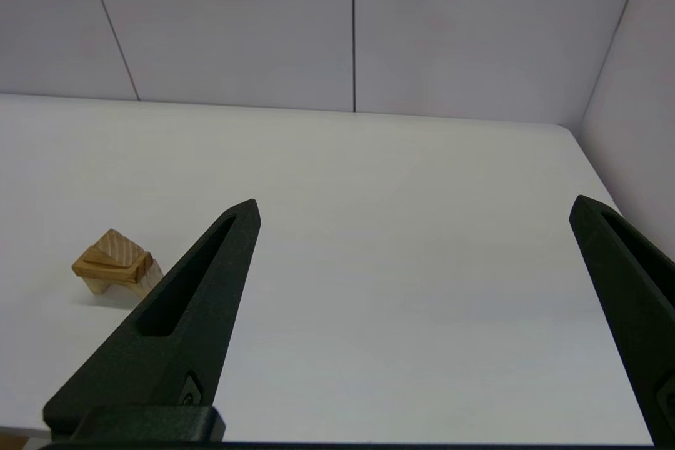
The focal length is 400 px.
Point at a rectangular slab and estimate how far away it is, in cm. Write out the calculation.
Position in the image: (123, 268)
Opposite edges: (72, 268), (149, 267)
Size in the image = √((149 - 72)² + (268 - 267)²) = 77 px
True size ≈ 6.6 cm
Depth = focal length · true size / size in the image = 400 · 6.6 / 77 = 34.3 cm
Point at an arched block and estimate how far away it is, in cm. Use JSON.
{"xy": [103, 284], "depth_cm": 37.9}
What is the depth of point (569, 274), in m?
0.41
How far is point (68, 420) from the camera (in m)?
0.06
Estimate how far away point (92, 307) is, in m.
0.37
